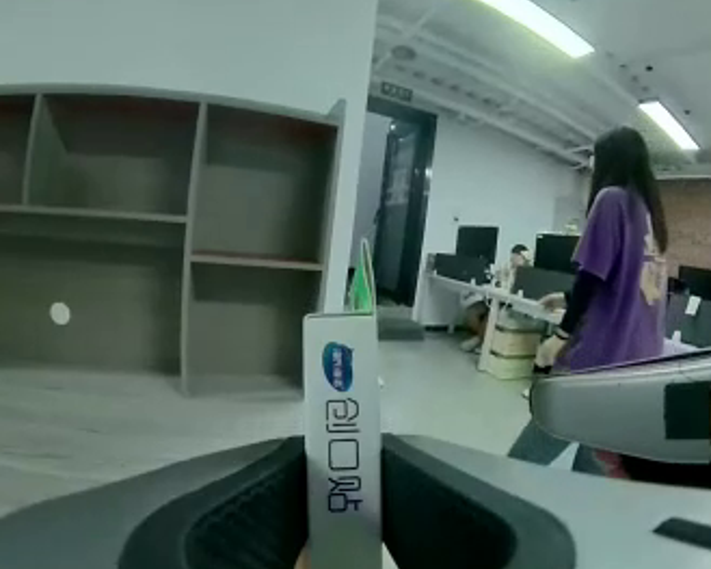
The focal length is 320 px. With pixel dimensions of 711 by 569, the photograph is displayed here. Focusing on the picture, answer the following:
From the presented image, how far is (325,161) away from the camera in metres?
0.633

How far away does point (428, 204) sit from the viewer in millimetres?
3699

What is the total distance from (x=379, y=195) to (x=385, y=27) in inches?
90.30

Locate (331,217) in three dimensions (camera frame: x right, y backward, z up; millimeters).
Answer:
(-44, -608, 127)

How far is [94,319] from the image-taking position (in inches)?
22.55

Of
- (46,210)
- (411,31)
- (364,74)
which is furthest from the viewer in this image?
(411,31)

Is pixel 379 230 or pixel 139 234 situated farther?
pixel 379 230

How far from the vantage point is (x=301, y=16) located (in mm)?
611

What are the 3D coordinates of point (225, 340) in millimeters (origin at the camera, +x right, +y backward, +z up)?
(-287, -686, -126)

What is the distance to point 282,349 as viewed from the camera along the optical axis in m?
0.735

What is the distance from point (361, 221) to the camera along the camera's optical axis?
13.927 feet

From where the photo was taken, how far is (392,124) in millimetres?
4060

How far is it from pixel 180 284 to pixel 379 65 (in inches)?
112.77

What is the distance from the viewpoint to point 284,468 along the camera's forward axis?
8.3cm

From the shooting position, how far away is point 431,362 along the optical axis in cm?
298.3

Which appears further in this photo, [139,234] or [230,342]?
[230,342]

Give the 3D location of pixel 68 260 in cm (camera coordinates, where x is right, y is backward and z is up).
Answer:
(-59.3, -53.3, 4.9)

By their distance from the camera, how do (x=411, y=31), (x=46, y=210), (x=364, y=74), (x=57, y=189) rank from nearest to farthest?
(x=46, y=210)
(x=57, y=189)
(x=364, y=74)
(x=411, y=31)

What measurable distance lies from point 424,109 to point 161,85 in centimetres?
364.2

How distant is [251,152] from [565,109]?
378.4cm

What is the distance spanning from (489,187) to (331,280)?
3.827 meters

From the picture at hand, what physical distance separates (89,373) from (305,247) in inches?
21.47
